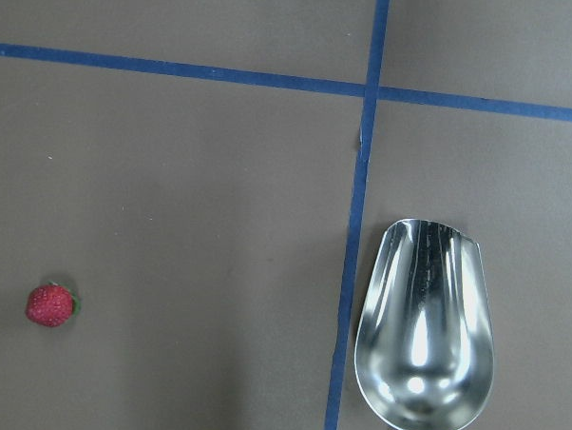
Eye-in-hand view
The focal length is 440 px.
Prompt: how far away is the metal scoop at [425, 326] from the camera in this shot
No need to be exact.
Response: 321 millimetres.

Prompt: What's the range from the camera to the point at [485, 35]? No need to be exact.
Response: 334 millimetres.

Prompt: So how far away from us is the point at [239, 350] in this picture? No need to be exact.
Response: 340 millimetres.

